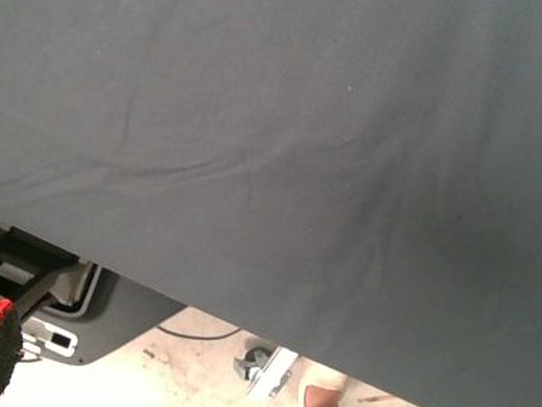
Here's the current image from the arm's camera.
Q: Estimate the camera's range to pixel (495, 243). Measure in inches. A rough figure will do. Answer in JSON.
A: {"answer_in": 13}
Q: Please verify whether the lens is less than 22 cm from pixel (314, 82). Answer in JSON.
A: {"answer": false}
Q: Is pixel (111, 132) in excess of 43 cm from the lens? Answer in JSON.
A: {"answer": false}
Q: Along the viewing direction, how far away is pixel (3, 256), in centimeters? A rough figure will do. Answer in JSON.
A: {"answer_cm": 89}
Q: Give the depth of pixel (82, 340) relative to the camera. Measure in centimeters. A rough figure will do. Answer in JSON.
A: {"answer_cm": 110}
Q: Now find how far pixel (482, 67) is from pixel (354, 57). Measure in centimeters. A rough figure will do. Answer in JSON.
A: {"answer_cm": 7}
